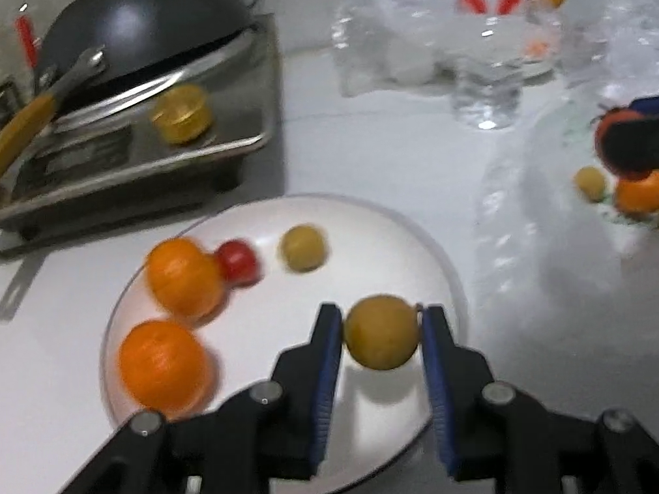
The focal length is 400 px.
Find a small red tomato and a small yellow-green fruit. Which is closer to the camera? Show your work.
Small red tomato: pixel (240, 261), depth ≈ 20.7 cm
Small yellow-green fruit: pixel (382, 332), depth ≈ 11.2 cm
Comparison: 11.2 < 20.7
Closer to the camera: small yellow-green fruit
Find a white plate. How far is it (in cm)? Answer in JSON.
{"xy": [382, 241], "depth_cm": 21.8}
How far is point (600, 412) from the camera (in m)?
0.15
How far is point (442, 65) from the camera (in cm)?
42.2
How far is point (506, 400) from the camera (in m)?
0.07
